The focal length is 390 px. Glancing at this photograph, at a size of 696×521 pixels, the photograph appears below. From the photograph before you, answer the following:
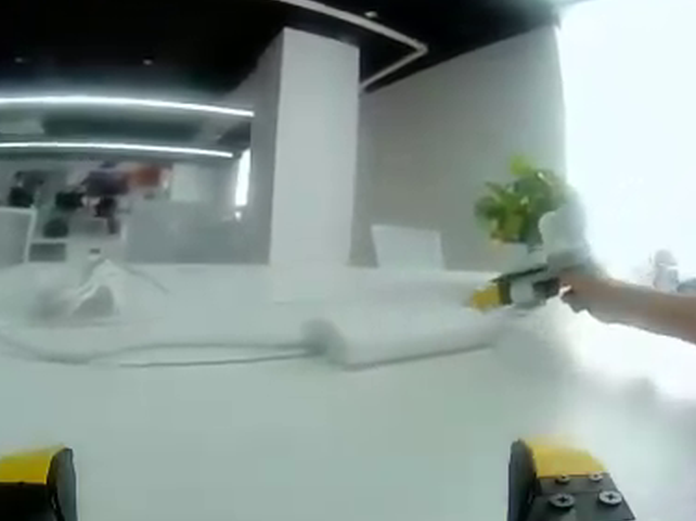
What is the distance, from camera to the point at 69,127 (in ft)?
10.176

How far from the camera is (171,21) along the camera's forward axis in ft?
8.097

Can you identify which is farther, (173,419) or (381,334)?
(381,334)

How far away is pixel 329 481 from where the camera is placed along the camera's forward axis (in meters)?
0.154

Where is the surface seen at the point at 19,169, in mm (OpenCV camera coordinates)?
(-3151, -912, 2762)

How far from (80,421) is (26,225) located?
1.810m

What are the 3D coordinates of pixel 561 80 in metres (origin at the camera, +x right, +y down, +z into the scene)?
(1.071, -0.841, 1.553)

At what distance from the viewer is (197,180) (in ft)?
12.141

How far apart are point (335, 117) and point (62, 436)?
3150mm

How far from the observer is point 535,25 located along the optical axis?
63.66 inches

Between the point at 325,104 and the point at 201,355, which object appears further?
the point at 325,104

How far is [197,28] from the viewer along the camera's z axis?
2.617 meters

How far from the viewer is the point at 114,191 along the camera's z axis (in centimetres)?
327.3

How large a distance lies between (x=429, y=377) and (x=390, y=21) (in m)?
2.803

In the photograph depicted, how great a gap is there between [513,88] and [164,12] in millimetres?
2526

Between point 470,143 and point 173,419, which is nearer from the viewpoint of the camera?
point 173,419

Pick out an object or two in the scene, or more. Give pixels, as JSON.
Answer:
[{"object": "blown-out window", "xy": [683, 121]}]

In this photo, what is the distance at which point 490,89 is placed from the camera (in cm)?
193.2
